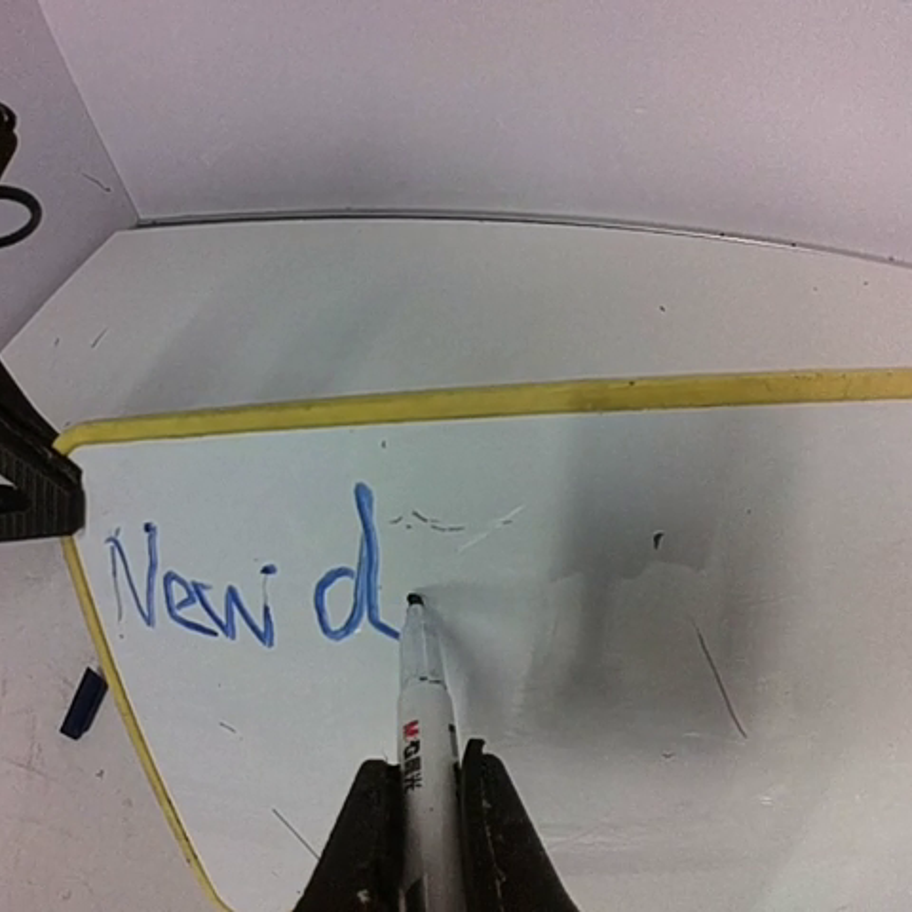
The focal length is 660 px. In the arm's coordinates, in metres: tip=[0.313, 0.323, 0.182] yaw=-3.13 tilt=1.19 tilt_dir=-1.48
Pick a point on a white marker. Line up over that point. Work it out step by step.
White marker: pixel (426, 707)
Where the gripper would land: (526, 880)
Error right in the picture ≈ -0.003 m
Error up in the picture ≈ 0.016 m
Picture right, in the arm's axes = (cos(yaw), sin(yaw)) = (cos(-3.13), sin(-3.13)) = (-1.000, -0.012)
Picture up, in the arm's axes = (-sin(yaw), cos(yaw)) = (0.012, -1.000)
Move = error right * picture right + error up * picture up = -0.003 * (-1.000, -0.012) + 0.016 * (0.012, -1.000) = (0.003, -0.016) m
New position = tip + move = (0.313, 0.323) + (0.003, -0.016) = (0.316, 0.307) m
Distance to move = sqrt(0.003^2 + (-0.016)^2) = 0.016 m
Lined up before the move (within 0.02 m)? 0.016 < 0.02, so yes
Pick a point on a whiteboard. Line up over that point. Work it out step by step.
Whiteboard: pixel (747, 635)
Where the gripper would land: (526, 880)
Error right in the picture ≈ 0.064 m
Error up in the picture ≈ 0.033 m
Picture right, in the arm's axes = (cos(yaw), sin(yaw)) = (cos(-3.13), sin(-3.13)) = (-1.000, -0.012)
Picture up, in the arm's axes = (-sin(yaw), cos(yaw)) = (0.012, -1.000)
Move = error right * picture right + error up * picture up = 0.064 * (-1.000, -0.012) + 0.033 * (0.012, -1.000) = (-0.064, -0.034) m
New position = tip + move = (0.313, 0.323) + (-0.064, -0.034) = (0.249, 0.289) m
Distance to move = sqrt((-0.064)^2 + (-0.034)^2) = 0.072 m
Lined up before the move (within 0.02 m)? 0.072 >= 0.02, so no
